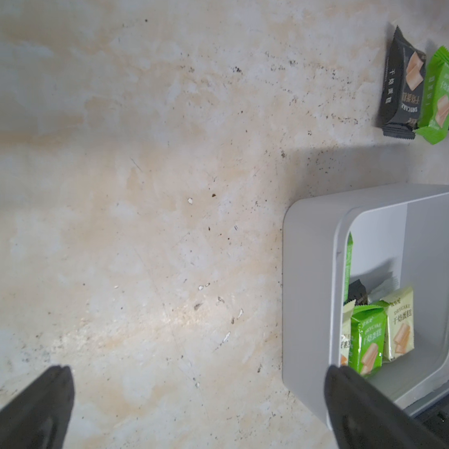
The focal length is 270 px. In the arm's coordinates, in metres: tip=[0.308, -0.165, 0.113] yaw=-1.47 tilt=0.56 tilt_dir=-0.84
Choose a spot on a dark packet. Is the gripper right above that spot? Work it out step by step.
Dark packet: pixel (406, 60)
Spot straight below the gripper: (118, 269)
Offset right in the picture ~ 0.266 m
Offset up in the picture ~ 0.155 m
Picture right, in the arm's axes = (cos(yaw), sin(yaw)) = (cos(-1.47), sin(-1.47)) = (0.101, -0.995)
Picture up, in the arm's axes = (-sin(yaw), cos(yaw)) = (0.995, 0.101)
Move = offset right * picture right + offset up * picture up = 0.266 * (0.101, -0.995) + 0.155 * (0.995, 0.101) = (0.181, -0.249) m
Target = tip + move = (0.308, -0.165) + (0.181, -0.249) = (0.489, -0.414) m
Length of the move = sqrt(0.181**2 + (-0.249)**2) = 0.308 m
Lined up (within 0.02 m)? 0.308 >= 0.02, so no
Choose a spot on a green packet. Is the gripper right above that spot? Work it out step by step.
Green packet: pixel (441, 68)
Spot straight below the gripper: (118, 269)
Offset right in the picture ~ 0.329 m
Offset up in the picture ~ 0.156 m
Picture right, in the arm's axes = (cos(yaw), sin(yaw)) = (cos(-1.47), sin(-1.47)) = (0.101, -0.995)
Picture up, in the arm's axes = (-sin(yaw), cos(yaw)) = (0.995, 0.101)
Move = offset right * picture right + offset up * picture up = 0.329 * (0.101, -0.995) + 0.156 * (0.995, 0.101) = (0.188, -0.312) m
Target = tip + move = (0.308, -0.165) + (0.188, -0.312) = (0.496, -0.477) m
Length of the move = sqrt(0.188**2 + (-0.312)**2) = 0.364 m
Lined up (within 0.02 m)? 0.364 >= 0.02, so no
